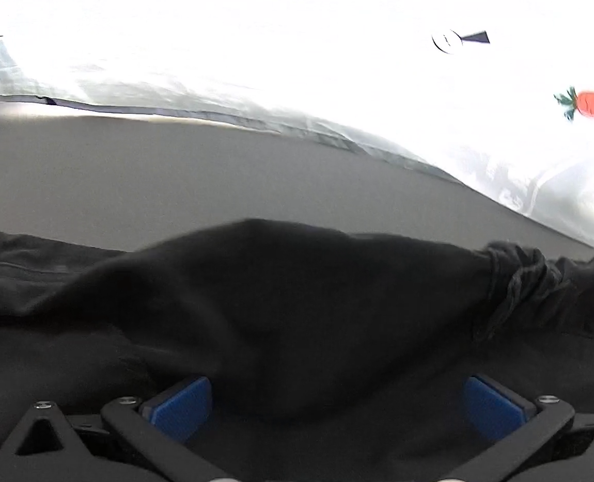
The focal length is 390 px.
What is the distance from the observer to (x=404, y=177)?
1.146ft

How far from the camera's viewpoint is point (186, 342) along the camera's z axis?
14.4 centimetres

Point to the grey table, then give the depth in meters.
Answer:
(183,168), 0.324 meters

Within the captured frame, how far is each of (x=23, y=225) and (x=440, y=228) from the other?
0.351 metres

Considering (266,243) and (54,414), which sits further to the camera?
(266,243)

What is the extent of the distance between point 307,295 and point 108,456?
95 millimetres

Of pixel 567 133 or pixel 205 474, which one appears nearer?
pixel 205 474

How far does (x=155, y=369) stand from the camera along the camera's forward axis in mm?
140

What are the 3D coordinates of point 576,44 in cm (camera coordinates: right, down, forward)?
(22.0, -17.3, 22.9)

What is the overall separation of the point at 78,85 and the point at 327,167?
33.0cm

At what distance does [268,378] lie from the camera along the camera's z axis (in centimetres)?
14.8

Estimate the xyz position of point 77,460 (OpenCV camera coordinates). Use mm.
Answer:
(-46, 42, 61)

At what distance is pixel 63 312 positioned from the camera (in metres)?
0.145

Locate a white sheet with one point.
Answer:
[287, 39]

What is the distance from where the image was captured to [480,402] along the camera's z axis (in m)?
0.113

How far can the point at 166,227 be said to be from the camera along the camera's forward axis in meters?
0.277

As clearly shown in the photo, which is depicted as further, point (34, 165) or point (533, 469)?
point (34, 165)

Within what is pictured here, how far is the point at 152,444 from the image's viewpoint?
0.240ft

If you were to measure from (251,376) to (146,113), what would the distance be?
0.339 meters

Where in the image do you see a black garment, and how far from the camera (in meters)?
(287, 303), 0.151 meters
